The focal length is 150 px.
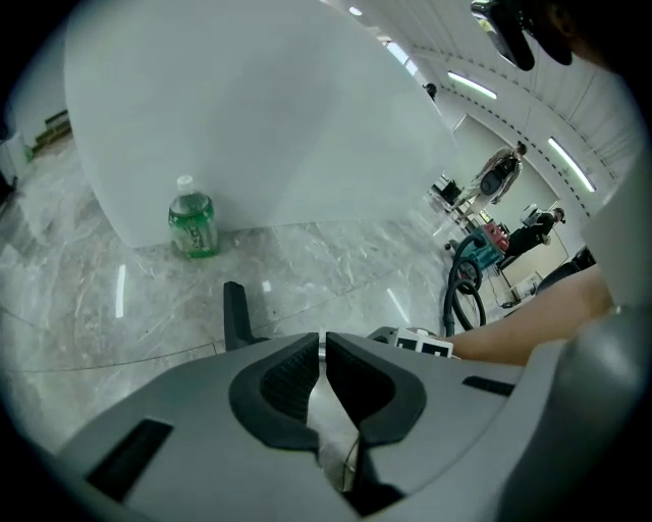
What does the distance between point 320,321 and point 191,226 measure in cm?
36.9

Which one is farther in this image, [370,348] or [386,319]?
[386,319]

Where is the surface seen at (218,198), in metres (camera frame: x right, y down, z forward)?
(-0.254, -0.145, 0.312)

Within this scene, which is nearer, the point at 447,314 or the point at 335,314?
the point at 335,314

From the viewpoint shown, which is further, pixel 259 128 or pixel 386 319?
pixel 386 319

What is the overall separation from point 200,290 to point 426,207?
211.8 cm

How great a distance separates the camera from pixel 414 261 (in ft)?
2.485

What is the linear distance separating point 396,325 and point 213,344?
1.721 feet

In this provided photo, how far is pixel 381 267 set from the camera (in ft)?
2.009

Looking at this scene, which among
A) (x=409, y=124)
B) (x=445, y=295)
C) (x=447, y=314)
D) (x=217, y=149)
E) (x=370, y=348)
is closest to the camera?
(x=370, y=348)

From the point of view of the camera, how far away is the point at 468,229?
2123mm

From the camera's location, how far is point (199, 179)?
25.0 centimetres

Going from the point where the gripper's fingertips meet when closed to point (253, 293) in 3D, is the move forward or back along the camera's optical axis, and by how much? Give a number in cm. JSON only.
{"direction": "forward", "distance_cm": 24.3}

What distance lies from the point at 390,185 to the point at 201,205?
676 millimetres

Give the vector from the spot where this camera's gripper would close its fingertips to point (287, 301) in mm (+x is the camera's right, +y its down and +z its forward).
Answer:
(-103, 55, 270)

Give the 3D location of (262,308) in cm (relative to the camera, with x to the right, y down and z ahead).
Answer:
(-14.9, 11.8, 34.2)

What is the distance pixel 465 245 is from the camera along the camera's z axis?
84.6 centimetres

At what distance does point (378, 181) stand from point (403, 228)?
1.646 ft

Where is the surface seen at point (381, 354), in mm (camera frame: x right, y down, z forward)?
(30, 51, 73)

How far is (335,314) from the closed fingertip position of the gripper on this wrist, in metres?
0.321

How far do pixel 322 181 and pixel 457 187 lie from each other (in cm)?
502.6

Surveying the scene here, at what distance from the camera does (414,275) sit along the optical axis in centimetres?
68.3

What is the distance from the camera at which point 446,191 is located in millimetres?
3366

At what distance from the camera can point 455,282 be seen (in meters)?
0.713

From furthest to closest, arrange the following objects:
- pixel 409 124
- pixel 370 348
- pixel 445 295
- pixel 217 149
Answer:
pixel 445 295
pixel 409 124
pixel 217 149
pixel 370 348

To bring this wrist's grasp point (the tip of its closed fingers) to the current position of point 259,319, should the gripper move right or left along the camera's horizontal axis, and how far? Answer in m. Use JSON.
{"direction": "left", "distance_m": 0.159}

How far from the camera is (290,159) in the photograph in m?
0.328
